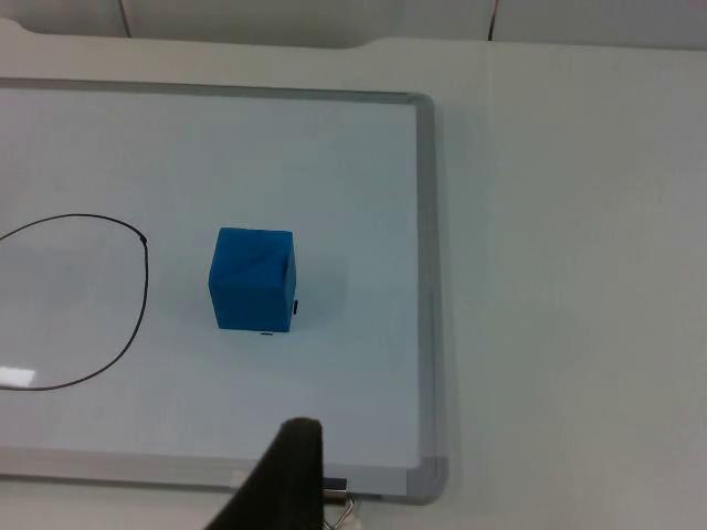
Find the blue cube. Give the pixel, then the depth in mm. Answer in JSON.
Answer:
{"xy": [255, 278], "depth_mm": 427}

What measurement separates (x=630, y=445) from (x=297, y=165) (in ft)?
1.102

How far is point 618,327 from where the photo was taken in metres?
0.470

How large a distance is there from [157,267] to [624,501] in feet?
1.141

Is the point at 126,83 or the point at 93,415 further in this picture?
the point at 126,83

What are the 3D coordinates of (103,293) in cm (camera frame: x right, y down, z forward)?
(-17.7, 0.6, 48.3)

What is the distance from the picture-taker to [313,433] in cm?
10.8

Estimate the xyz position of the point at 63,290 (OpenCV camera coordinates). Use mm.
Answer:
(-206, 5, 484)

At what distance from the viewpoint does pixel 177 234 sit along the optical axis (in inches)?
20.52

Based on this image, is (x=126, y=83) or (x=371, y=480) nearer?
(x=371, y=480)

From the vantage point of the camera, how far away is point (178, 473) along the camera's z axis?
1.301 feet

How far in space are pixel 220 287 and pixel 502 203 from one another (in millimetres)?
249

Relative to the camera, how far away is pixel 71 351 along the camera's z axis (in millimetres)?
451

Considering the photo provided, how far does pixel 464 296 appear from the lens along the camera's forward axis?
48.7 centimetres

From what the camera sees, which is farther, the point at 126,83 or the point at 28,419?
the point at 126,83

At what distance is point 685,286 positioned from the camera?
49.6cm

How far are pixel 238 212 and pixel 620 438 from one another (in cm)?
32.1

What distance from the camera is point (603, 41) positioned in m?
0.705
